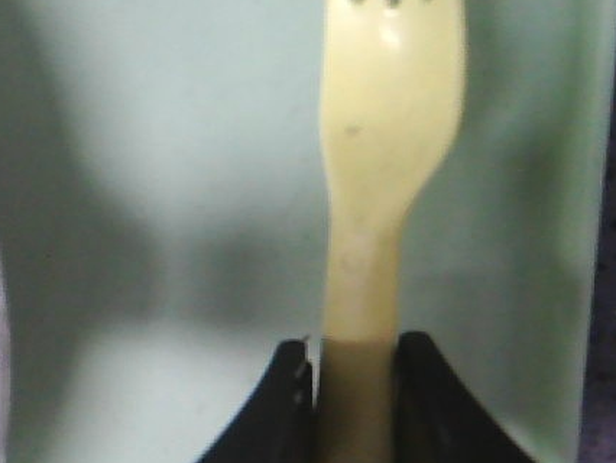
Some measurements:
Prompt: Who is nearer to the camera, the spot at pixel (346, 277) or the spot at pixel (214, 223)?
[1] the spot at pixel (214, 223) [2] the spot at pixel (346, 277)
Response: 2

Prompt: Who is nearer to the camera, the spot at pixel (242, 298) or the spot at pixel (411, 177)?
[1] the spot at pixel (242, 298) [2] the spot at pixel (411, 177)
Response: 2

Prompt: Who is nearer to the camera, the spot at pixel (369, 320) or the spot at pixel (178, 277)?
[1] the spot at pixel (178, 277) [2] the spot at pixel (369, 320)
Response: 2

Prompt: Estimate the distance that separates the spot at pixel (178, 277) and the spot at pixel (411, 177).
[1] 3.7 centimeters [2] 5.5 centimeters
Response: 2

